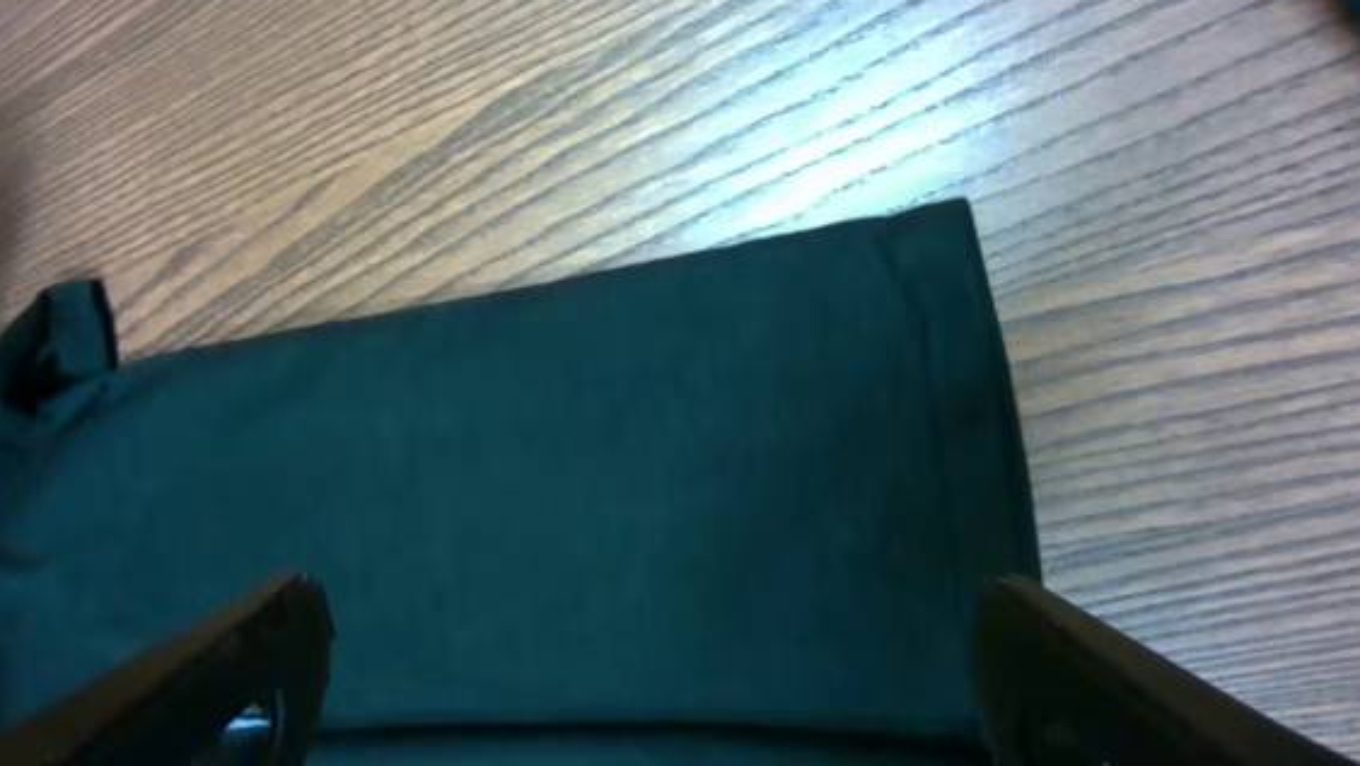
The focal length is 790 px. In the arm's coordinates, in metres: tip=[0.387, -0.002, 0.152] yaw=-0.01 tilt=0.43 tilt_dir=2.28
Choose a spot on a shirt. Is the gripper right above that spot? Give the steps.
Shirt: at (559, 428)
Going straight down, the gripper lands at: (797, 390)
Error right in the image ≈ -0.081 m
Error up in the image ≈ -0.019 m
Image right, in the arm's axes = (cos(yaw), sin(yaw)) = (cos(-0.01), sin(-0.01)) = (1.000, -0.010)
Image up, in the arm's axes = (-sin(yaw), cos(yaw)) = (0.010, 1.000)
Move = error right × image right + error up × image up = -0.081 × (1.000, -0.010) + (-0.019) × (0.010, 1.000) = (-0.081, -0.018) m
Goal = tip + move = (0.387, -0.002) + (-0.081, -0.018) = (0.306, -0.020) m
Length of the move = √((-0.081)² + (-0.018)²) = 0.083 m
Lined up (within 0.02 m)? 0.083 ≥ 0.02, so no
